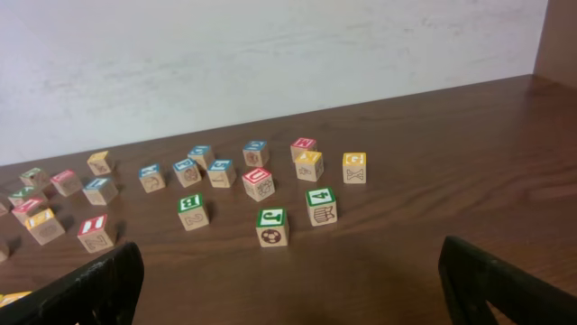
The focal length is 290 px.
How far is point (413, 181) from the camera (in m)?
0.37
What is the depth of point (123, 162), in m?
0.56
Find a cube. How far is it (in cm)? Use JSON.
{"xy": [321, 199], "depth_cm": 32.4}
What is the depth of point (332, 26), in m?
0.54
